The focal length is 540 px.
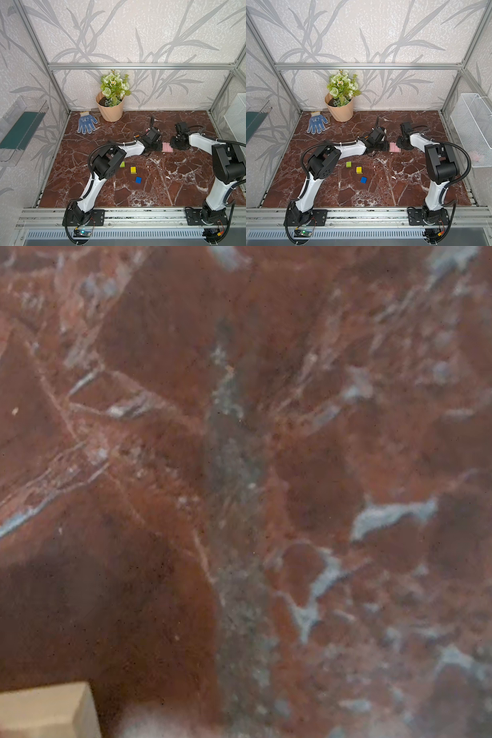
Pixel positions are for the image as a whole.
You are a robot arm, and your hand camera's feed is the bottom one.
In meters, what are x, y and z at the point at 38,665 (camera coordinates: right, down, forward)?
(-0.044, 0.034, 0.108)

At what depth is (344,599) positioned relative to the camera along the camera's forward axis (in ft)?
0.362

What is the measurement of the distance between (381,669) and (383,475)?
34 mm

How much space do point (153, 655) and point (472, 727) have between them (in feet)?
0.194

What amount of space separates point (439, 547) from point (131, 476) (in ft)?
0.186

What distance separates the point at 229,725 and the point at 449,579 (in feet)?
0.158

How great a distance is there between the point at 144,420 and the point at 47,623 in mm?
44

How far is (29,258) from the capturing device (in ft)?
0.322

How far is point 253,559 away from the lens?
4.26 inches

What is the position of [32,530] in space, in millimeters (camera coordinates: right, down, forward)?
(-44, 7, 105)

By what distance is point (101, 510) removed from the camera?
105mm

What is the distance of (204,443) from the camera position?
10.5 cm

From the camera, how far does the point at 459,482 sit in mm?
109

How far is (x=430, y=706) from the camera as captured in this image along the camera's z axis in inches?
4.47

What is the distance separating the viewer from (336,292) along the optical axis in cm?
10.3

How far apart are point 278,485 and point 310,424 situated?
0.039 ft

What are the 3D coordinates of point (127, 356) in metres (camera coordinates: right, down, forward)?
(-0.023, -0.024, 0.102)

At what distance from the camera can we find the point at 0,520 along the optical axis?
0.104 metres
